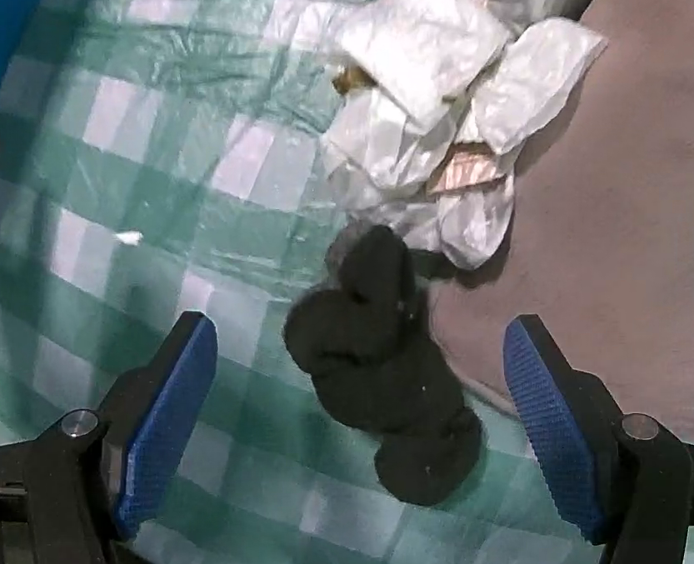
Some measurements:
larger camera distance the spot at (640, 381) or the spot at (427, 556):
the spot at (427, 556)
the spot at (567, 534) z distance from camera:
17.2 cm
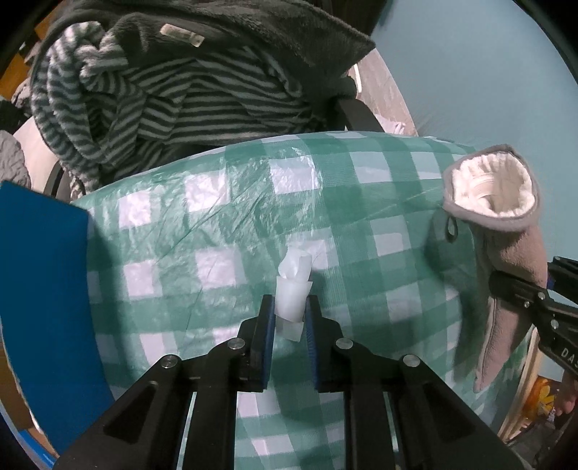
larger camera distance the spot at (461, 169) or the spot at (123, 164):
the spot at (123, 164)
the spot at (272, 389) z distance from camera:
15.1 cm
